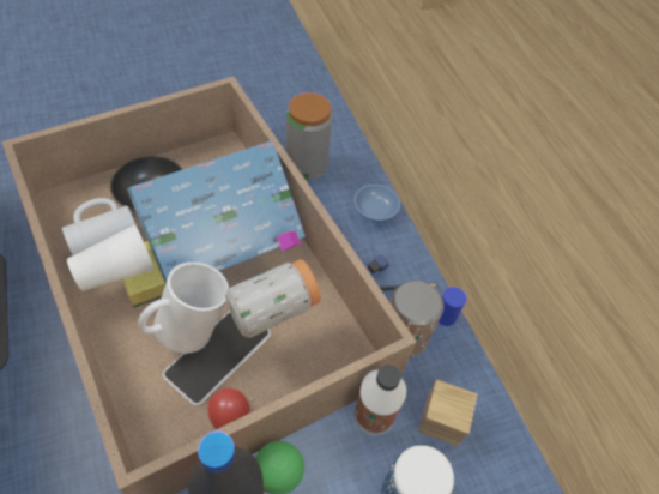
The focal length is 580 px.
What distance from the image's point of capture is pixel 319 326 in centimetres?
90.8

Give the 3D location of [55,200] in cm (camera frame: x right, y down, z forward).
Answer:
(-47.9, -8.1, 101.6)

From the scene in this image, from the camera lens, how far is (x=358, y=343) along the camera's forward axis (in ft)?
2.94

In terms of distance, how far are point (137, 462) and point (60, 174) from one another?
0.53 metres

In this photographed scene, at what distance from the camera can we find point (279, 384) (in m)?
0.85

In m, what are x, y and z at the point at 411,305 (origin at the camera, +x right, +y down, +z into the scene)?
(0.116, 0.082, 0.818)

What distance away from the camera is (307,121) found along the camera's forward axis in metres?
0.97

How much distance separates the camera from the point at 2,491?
740 mm

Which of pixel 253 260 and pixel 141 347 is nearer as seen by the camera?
pixel 141 347

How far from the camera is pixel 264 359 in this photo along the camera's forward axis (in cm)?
86.9

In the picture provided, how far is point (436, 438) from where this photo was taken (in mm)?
818

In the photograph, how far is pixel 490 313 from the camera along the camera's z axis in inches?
67.10

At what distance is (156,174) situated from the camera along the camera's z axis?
1.06m

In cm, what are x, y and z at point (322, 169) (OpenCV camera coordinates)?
(-1.2, -14.3, 108.1)

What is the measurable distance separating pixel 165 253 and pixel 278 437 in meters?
0.31

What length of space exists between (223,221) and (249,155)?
11.1 centimetres

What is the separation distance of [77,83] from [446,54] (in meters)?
1.65

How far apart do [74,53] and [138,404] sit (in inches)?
32.52

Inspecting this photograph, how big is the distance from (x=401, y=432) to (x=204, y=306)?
344 mm
